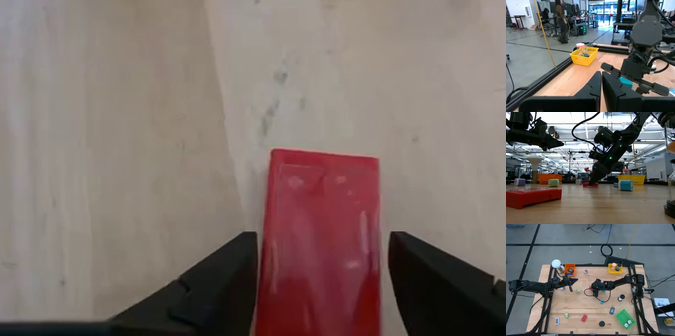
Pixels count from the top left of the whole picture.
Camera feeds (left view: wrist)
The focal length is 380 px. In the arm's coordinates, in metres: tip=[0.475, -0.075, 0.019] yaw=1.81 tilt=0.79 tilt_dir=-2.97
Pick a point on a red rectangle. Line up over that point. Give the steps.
Red rectangle: at (321, 192)
Where the gripper would land: (323, 245)
Error right in the picture ≈ -0.001 m
Error up in the picture ≈ 0.016 m
Picture right, in the arm's axes = (cos(yaw), sin(yaw)) = (cos(1.81), sin(1.81)) = (-0.237, 0.972)
Picture up, in the arm's axes = (-sin(yaw), cos(yaw)) = (-0.972, -0.237)
Move = error right × picture right + error up × picture up = -0.001 × (-0.237, 0.972) + 0.016 × (-0.972, -0.237) = (-0.015, -0.005) m
New position = tip + move = (0.475, -0.075) + (-0.015, -0.005) = (0.460, -0.080) m
Length of the move = √((-0.015)² + (-0.005)²) = 0.016 m
Lined up already (within 0.02 m)? 0.016 < 0.02, so yes
